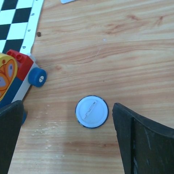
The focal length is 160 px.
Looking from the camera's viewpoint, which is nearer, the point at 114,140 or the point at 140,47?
the point at 114,140

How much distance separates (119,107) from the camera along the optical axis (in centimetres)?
13.0

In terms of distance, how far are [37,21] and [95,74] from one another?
0.153m

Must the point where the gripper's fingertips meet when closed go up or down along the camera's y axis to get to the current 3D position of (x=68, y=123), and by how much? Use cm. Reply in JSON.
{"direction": "down", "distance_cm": 3.1}

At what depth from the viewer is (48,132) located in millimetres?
203

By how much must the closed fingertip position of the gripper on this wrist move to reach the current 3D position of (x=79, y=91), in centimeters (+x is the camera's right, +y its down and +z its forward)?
(0.8, -1.1, 6.8)

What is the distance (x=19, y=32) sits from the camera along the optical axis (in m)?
0.272

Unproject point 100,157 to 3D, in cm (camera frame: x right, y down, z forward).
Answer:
(1.6, 8.3, 18.4)

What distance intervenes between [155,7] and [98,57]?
12.0 centimetres

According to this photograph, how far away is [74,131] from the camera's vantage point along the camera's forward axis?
19.9 cm

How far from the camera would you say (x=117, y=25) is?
246 millimetres

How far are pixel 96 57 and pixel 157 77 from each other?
86mm

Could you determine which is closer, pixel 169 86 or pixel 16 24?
pixel 169 86

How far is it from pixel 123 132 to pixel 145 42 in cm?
15.6

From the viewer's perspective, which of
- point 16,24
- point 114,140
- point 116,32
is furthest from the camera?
point 16,24

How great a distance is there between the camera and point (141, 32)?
234mm

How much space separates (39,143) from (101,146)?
0.080 metres

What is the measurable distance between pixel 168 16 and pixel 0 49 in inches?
11.01

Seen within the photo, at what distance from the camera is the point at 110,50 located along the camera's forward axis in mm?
232

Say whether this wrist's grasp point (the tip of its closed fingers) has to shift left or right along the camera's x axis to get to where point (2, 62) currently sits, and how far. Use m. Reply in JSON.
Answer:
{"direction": "left", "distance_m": 0.072}

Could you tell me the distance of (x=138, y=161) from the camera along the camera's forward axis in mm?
92

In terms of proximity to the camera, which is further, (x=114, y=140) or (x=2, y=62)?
(x=114, y=140)

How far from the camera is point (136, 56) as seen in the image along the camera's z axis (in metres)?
0.222

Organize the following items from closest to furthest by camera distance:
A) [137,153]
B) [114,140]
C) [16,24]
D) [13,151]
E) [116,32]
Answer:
[137,153]
[13,151]
[114,140]
[116,32]
[16,24]

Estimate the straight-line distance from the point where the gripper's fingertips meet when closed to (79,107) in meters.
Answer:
0.059

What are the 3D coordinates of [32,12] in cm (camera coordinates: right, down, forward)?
(-10.3, -14.0, 28.5)

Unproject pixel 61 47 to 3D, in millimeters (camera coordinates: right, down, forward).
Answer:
(-42, -64, 248)
